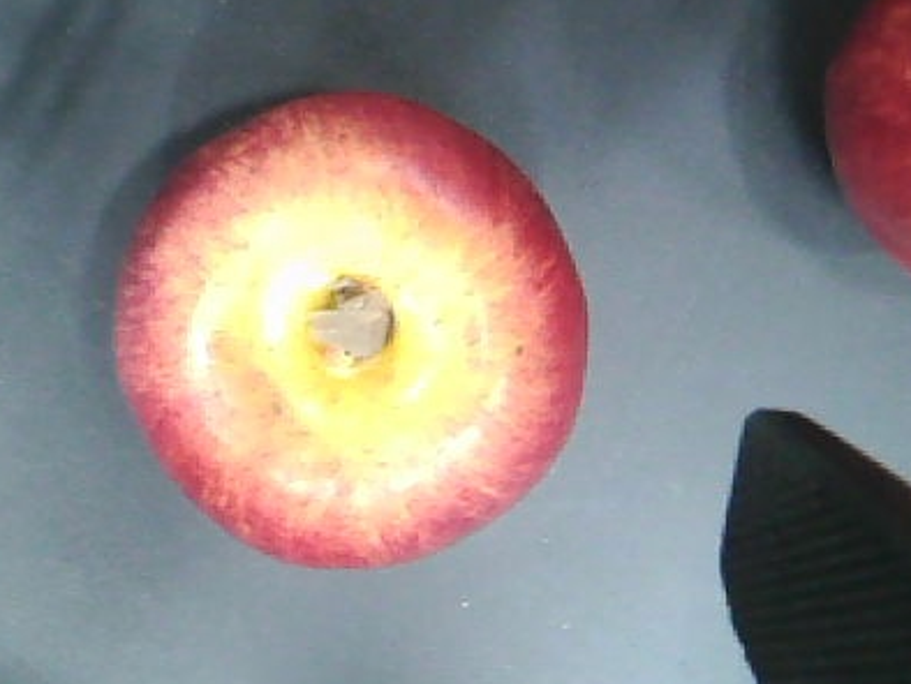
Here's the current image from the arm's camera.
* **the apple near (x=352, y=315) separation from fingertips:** 0.05 meters.
